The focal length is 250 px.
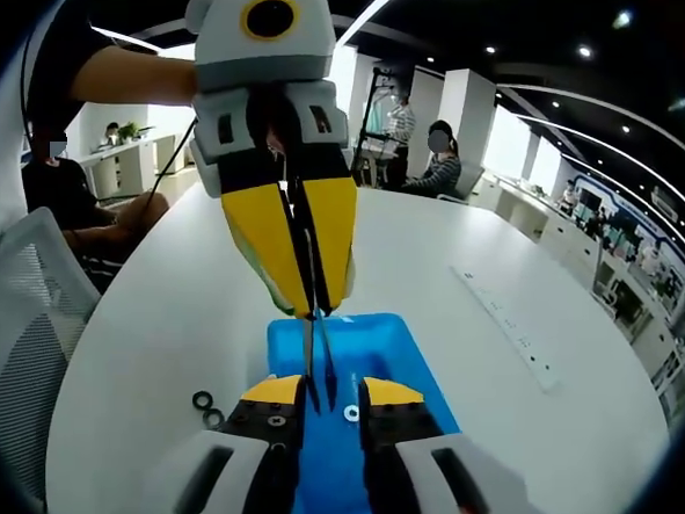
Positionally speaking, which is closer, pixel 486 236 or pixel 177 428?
pixel 177 428

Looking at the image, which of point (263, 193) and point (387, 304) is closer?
point (263, 193)

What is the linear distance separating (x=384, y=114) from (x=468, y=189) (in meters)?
0.99

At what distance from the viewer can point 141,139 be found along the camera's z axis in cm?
236.9

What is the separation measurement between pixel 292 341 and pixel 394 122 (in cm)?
226.9

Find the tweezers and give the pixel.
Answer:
(308, 353)

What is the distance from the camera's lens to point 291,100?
0.355 feet

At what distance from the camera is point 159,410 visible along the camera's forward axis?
13.2 centimetres

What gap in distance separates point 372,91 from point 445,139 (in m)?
0.70

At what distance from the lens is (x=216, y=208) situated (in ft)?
1.58

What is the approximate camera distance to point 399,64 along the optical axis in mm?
1380

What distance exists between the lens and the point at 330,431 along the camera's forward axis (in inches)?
6.28

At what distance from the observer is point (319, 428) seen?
0.523 ft

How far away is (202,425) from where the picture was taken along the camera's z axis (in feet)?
0.45

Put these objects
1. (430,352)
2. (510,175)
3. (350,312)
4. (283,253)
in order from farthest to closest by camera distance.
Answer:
(510,175) > (350,312) > (430,352) > (283,253)

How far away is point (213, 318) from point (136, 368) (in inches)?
4.25

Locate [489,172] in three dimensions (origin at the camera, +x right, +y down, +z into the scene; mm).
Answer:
(2893, -1687, 3987)

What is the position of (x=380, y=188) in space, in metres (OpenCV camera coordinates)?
(0.380, -0.679, 2.347)
